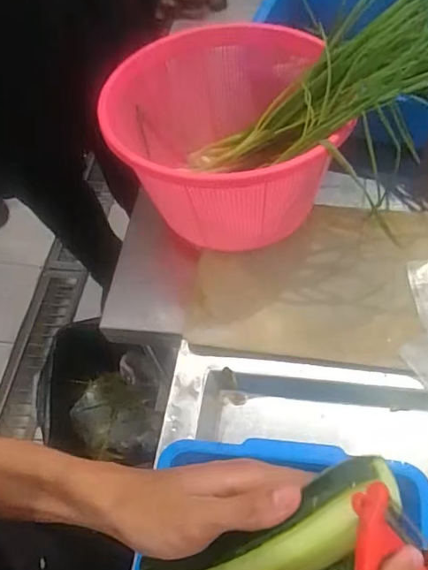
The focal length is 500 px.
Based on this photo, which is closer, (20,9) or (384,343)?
(384,343)

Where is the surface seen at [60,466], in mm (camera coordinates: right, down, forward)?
(-95, 113, 308)

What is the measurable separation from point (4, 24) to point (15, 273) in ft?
3.412

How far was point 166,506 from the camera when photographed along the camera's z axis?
0.269m

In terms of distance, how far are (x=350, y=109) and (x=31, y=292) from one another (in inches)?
57.70

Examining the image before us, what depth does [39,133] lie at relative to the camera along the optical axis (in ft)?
3.853

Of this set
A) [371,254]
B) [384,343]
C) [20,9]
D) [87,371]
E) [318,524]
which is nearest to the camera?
[318,524]

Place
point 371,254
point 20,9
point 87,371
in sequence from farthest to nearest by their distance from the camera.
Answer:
point 87,371 → point 20,9 → point 371,254

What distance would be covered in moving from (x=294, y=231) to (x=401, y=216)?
0.145 m

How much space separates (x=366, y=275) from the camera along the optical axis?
608 millimetres

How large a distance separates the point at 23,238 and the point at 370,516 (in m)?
1.885

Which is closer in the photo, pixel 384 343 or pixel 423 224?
pixel 384 343

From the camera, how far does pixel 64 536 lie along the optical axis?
0.476m

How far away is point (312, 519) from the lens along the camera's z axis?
0.809ft

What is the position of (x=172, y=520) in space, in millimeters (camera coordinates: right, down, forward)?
(-22, 127, 263)

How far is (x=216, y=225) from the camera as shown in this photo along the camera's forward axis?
59.3 cm

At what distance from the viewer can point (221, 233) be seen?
60.8cm

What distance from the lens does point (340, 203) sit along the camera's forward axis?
0.679 metres

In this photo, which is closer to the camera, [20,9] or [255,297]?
[255,297]

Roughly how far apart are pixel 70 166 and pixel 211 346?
0.850 metres

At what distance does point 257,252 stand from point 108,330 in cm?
20.9

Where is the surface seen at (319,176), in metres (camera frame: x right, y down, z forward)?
(0.115, -0.116, 0.553)

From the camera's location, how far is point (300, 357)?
564 mm
